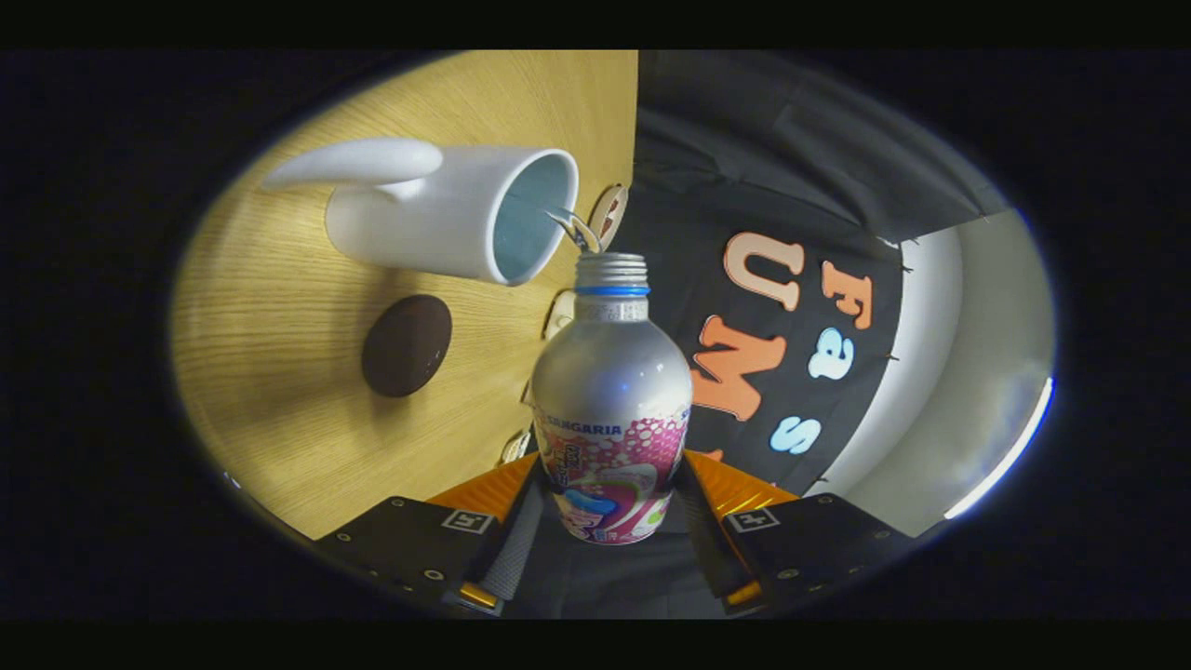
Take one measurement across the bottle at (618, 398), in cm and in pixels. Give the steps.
True span ≈ 5.8 cm
Edges: (533, 398), (691, 398)
Apparent span = 691 - 533 = 158 px
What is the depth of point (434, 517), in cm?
6.3
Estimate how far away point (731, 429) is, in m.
0.816
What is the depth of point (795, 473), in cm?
80.2
